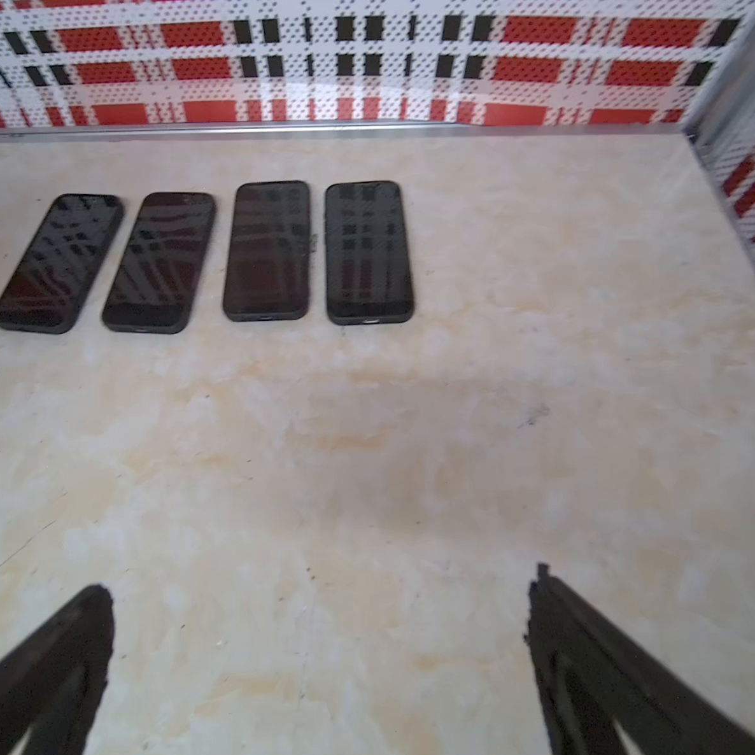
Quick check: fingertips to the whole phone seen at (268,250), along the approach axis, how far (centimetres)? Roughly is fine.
About 33 cm.

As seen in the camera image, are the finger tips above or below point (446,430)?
Below.

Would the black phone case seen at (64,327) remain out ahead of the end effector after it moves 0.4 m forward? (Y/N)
N.

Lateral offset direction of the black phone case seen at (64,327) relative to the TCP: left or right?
Left.

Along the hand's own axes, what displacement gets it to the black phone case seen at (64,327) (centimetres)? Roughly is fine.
Left: 21 cm, then down: 4 cm, then forward: 28 cm.

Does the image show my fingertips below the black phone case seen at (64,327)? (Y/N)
Y.

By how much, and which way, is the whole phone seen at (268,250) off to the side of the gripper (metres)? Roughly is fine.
Left: 0.04 m.

